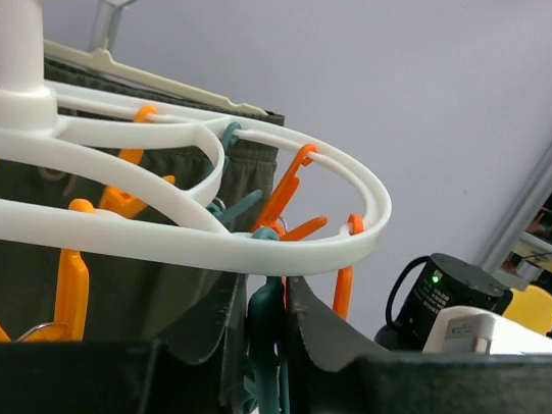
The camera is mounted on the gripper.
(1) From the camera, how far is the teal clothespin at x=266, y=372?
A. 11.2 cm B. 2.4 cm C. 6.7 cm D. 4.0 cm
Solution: A. 11.2 cm
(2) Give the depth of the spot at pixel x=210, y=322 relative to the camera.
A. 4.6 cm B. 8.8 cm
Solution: B. 8.8 cm
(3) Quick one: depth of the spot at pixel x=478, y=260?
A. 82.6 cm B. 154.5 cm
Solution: A. 82.6 cm
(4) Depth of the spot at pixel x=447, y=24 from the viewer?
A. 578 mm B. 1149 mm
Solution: A. 578 mm
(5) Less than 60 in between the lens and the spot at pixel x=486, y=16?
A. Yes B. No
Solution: A. Yes
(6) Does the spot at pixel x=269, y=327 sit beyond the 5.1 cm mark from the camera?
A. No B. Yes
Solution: B. Yes
